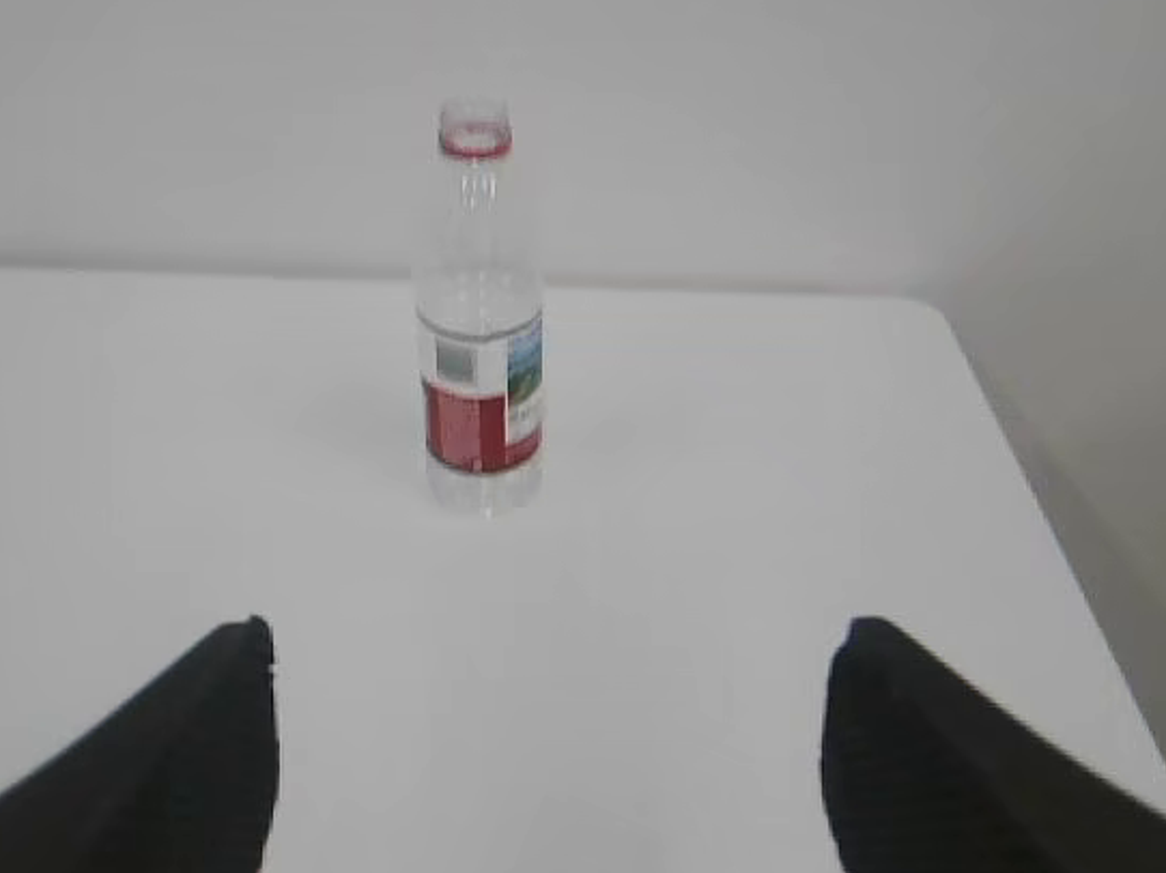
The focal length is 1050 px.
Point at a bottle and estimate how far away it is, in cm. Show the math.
Pixel: (478, 291)
Edge pixels: (418, 309), (541, 307)
Size in the image = sqrt((541 - 418)^2 + (309 - 307)^2) = 123 px
Real size ≈ 5.7 cm
Distance from the camera = focal length * real size / size in the image = 1050 * 5.7 / 123 = 48.7 cm
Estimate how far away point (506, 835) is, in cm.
42.4
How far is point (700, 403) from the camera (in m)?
0.645
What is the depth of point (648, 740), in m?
0.461
